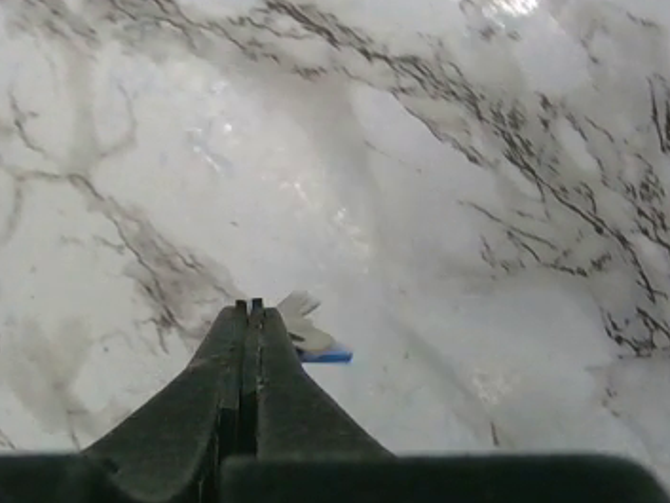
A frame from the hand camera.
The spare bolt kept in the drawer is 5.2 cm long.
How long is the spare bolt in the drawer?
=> 5.2 cm
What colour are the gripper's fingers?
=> The gripper's fingers are black.
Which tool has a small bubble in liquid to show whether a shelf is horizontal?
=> A spirit level
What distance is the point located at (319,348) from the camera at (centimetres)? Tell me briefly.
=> Maybe 25.7 cm.
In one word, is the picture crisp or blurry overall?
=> Blurry
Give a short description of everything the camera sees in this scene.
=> A dark two-fingered gripper reaches in from the bottom of the view over a pale, marble-patterned surface. A small whitish item with a blue part is partly hidden behind the gripper's tip, and the rest of the surface looks clear.
